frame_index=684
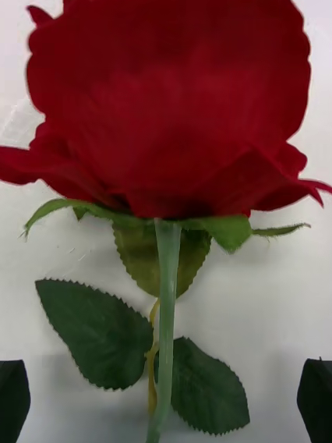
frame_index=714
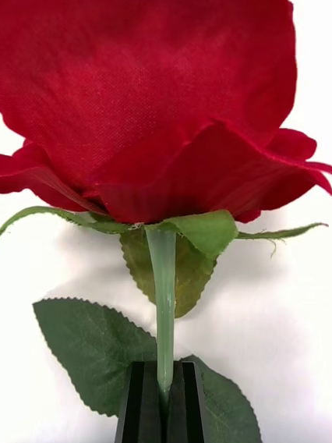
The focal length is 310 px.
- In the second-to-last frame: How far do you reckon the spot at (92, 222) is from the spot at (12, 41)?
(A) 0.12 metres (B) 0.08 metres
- B
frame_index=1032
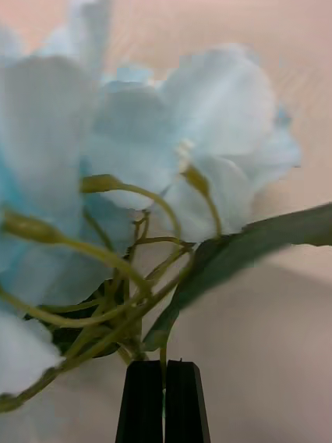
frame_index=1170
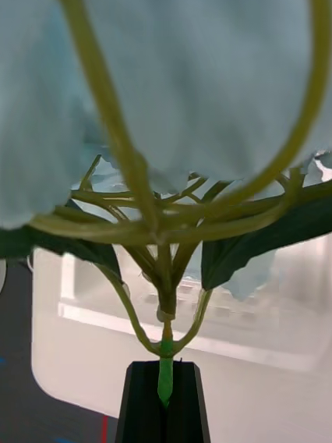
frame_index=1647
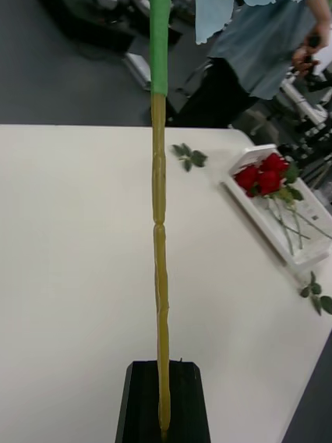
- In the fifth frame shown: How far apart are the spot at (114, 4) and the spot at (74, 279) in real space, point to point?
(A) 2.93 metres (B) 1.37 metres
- A
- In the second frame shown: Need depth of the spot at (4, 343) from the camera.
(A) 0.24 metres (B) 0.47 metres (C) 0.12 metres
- C
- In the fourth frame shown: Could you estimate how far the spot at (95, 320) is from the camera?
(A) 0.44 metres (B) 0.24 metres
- A
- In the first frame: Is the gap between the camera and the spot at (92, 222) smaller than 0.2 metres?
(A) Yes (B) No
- A
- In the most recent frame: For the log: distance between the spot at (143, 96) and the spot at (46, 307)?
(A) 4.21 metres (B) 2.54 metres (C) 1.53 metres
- B
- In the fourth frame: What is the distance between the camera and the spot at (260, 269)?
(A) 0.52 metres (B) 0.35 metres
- B
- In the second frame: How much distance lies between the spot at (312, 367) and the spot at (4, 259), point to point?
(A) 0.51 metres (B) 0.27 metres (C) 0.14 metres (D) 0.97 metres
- C
